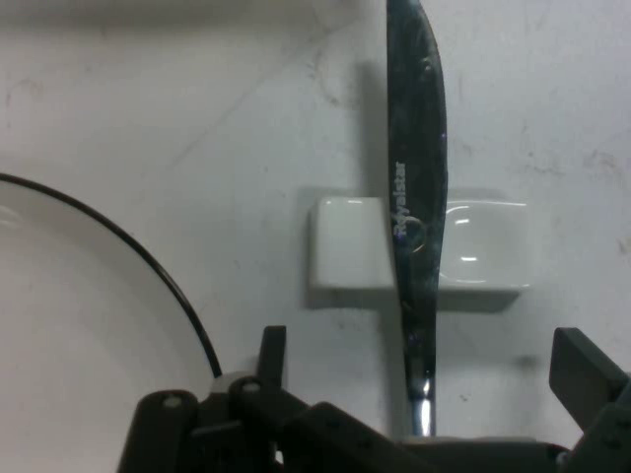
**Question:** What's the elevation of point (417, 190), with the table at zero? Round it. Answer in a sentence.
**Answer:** Measured up from the table, point (417, 190) is at 2 cm.

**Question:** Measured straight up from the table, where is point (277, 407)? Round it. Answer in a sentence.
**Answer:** Measured up from the table, point (277, 407) is at 8 cm.

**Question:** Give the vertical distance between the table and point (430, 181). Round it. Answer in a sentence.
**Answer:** Relative to the table, the height of point (430, 181) is 2 cm.

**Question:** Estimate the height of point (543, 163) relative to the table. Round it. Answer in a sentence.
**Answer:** Relative to the table, the height of point (543, 163) is 0 cm.

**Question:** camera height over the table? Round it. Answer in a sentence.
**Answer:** The camera is 20 cm above the table.

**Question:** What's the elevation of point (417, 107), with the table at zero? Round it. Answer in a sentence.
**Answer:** Measured up from the table, point (417, 107) is at 3 cm.

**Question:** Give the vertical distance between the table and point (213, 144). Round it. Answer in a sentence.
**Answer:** Measured up from the table, point (213, 144) is at 0 cm.

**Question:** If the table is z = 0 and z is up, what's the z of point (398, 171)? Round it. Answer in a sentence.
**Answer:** Point (398, 171) is 2 cm above the table.

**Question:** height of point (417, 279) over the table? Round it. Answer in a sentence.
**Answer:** Point (417, 279) is 2 cm above the table.

